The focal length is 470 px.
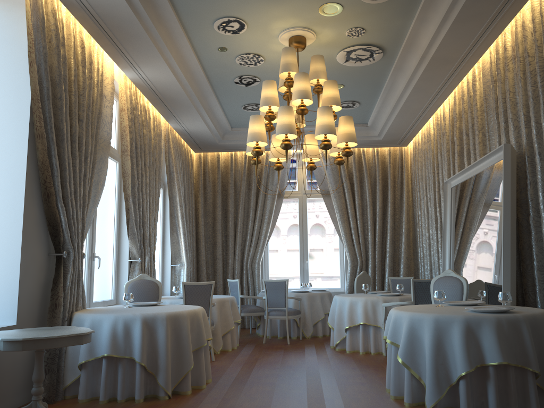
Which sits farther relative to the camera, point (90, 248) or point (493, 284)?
point (90, 248)

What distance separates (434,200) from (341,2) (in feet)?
15.9

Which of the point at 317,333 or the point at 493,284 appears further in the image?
the point at 317,333

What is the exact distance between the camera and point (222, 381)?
5.38 m

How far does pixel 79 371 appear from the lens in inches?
186

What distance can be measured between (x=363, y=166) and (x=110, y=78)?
6232mm

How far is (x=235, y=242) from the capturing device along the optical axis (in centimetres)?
1076

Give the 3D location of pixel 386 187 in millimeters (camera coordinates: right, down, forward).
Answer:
(2668, -390, 10979)

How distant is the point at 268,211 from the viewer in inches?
423

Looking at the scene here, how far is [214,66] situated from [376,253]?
565cm

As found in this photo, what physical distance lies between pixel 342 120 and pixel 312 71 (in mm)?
819

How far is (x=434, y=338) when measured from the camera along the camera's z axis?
4154 mm

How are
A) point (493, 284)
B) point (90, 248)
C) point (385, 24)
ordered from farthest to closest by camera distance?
1. point (90, 248)
2. point (385, 24)
3. point (493, 284)

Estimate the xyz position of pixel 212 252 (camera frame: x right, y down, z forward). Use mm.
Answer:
(-1397, 1136, 11010)

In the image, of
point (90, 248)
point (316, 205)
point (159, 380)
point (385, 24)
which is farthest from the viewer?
point (316, 205)

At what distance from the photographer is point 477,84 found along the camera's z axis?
6.85 metres

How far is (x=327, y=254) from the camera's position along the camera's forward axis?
1744cm

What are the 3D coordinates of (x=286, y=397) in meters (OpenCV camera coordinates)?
(0.14, 1.90, 4.65)

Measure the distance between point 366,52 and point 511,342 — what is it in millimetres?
4347

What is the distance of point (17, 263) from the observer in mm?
4493

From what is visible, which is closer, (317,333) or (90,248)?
(90,248)

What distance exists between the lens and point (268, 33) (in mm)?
6162

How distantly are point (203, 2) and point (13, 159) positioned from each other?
270cm
